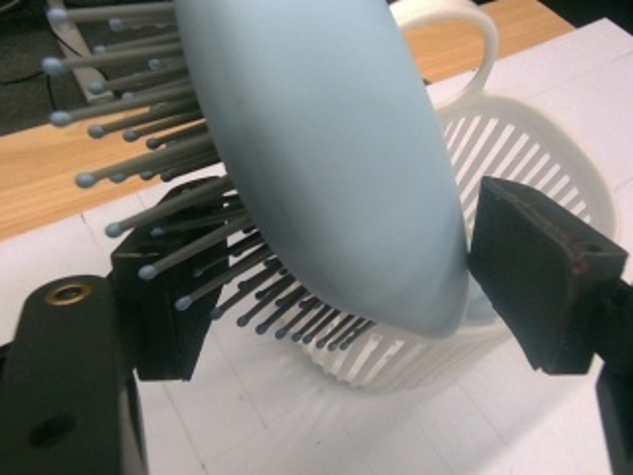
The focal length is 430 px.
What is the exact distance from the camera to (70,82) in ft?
4.043

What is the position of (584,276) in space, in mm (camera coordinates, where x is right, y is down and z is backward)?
(47, 7, -74)

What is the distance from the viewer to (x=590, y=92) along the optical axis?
372 mm

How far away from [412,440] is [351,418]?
0.030 metres

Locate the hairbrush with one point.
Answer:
[335,149]

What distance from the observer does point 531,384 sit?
8.71 inches

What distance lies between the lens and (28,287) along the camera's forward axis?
21.6 centimetres

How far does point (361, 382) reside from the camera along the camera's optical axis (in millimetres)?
198

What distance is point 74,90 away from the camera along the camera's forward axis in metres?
1.219

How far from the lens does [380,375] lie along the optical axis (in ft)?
0.611

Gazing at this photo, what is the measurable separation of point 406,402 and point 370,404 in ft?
0.059

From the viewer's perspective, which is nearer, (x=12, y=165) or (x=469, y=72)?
(x=12, y=165)

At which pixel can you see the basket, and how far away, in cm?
(550, 167), 19.4 cm

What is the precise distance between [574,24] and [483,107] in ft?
1.464

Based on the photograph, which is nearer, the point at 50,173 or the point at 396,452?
the point at 396,452

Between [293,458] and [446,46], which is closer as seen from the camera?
[293,458]

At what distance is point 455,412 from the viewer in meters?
0.208

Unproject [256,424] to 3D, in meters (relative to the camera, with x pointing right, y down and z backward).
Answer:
(-0.027, 0.085, -0.194)

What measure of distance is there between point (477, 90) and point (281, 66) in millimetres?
146
